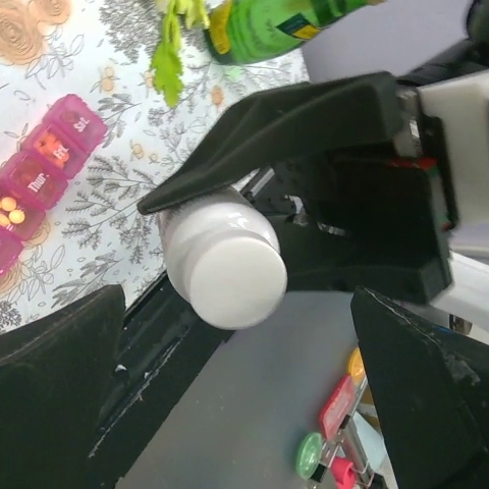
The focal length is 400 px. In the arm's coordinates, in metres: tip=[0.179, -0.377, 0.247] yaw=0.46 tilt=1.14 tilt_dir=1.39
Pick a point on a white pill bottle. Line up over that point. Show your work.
White pill bottle: pixel (225, 267)
Spot straight below the gripper: (230, 295)
Error right in the picture ≈ -0.004 m
Error up in the picture ≈ 0.011 m
Picture right, in the arm's axes = (cos(yaw), sin(yaw)) = (cos(0.46), sin(0.46)) = (0.896, 0.444)
Picture up, in the arm's axes = (-sin(yaw), cos(yaw)) = (-0.444, 0.896)
Move = error right * picture right + error up * picture up = -0.004 * (0.896, 0.444) + 0.011 * (-0.444, 0.896) = (-0.008, 0.008) m
Target = tip + move = (0.179, -0.377) + (-0.008, 0.008) = (0.171, -0.369) m
Length of the move = sqrt((-0.008)^2 + 0.008^2) = 0.011 m
Already lined up (within 0.02 m)? 0.011 < 0.02, so yes
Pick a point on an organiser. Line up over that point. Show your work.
Organiser: pixel (8, 201)
Spot straight below the gripper: (230, 295)
Error right in the picture ≈ 0.007 m, after correcting for the viewing angle (in raw pixels, the point is left of the landing spot)
Error up in the picture ≈ 0.041 m
Picture right, in the arm's axes = (cos(yaw), sin(yaw)) = (cos(0.46), sin(0.46)) = (0.896, 0.444)
Picture up, in the arm's axes = (-sin(yaw), cos(yaw)) = (-0.444, 0.896)
Move = error right * picture right + error up * picture up = 0.007 * (0.896, 0.444) + 0.041 * (-0.444, 0.896) = (-0.012, 0.040) m
Target = tip + move = (0.179, -0.377) + (-0.012, 0.040) = (0.167, -0.337) m
Length of the move = sqrt((-0.012)^2 + 0.040^2) = 0.042 m
Already lined up (within 0.02 m)? 0.042 >= 0.02, so no
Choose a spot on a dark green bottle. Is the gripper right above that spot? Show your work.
Dark green bottle: pixel (251, 31)
Spot straight below the gripper: (230, 295)
Error right in the picture ≈ 0.204 m
Error up in the picture ≈ 0.214 m
Picture right, in the arm's axes = (cos(yaw), sin(yaw)) = (cos(0.46), sin(0.46)) = (0.896, 0.444)
Picture up, in the arm's axes = (-sin(yaw), cos(yaw)) = (-0.444, 0.896)
Move = error right * picture right + error up * picture up = 0.204 * (0.896, 0.444) + 0.214 * (-0.444, 0.896) = (0.088, 0.282) m
Target = tip + move = (0.179, -0.377) + (0.088, 0.282) = (0.267, -0.095) m
Length of the move = sqrt(0.088^2 + 0.282^2) = 0.295 m
Lined up (within 0.02 m)? 0.295 >= 0.02, so no
